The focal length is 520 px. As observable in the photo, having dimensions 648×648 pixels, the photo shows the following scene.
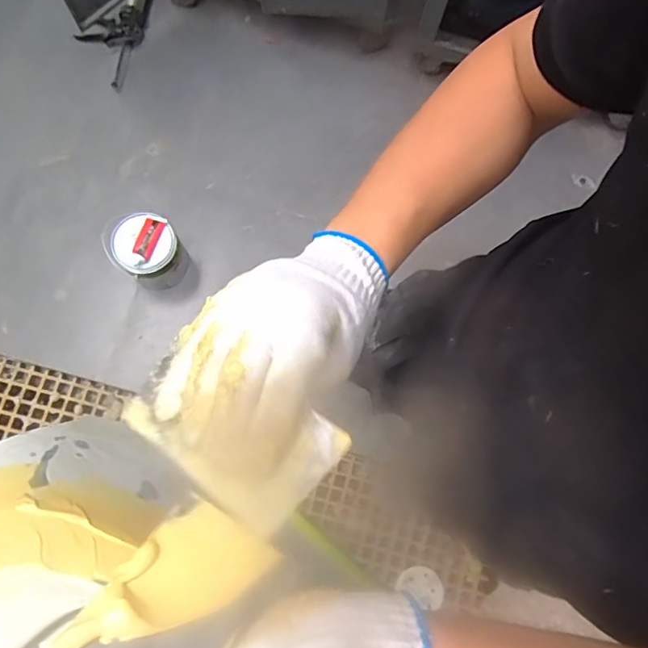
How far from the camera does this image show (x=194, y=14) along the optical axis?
1.61 meters

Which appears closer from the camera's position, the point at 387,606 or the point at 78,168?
the point at 387,606

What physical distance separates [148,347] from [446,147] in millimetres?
1199

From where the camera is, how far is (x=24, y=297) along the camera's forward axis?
1.37 m

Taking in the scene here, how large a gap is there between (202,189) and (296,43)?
52.6 centimetres

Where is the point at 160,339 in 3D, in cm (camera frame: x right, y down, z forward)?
(-44.7, 4.2, 141.3)

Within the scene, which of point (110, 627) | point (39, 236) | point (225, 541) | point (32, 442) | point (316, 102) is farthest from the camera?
point (316, 102)

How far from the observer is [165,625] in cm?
24.4

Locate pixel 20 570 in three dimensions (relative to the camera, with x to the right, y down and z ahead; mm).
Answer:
(-185, 150, 317)

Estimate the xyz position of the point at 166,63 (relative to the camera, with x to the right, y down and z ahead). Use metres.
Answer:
(-0.480, -0.795, 1.569)

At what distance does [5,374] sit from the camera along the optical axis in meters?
1.38

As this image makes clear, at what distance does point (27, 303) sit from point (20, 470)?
3.746 feet

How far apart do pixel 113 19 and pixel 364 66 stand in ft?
2.51

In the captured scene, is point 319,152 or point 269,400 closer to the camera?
point 269,400

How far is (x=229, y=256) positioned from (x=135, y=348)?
36.9 centimetres

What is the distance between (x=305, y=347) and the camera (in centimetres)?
28.2

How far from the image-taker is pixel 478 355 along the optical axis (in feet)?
1.29

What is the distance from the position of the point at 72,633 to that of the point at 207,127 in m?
1.51

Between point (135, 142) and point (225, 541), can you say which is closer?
point (225, 541)

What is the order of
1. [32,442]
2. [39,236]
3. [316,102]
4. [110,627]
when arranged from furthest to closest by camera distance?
[316,102] → [39,236] → [32,442] → [110,627]

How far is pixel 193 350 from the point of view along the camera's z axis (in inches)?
12.04

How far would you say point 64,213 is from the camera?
1435 mm

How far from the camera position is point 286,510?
284 millimetres
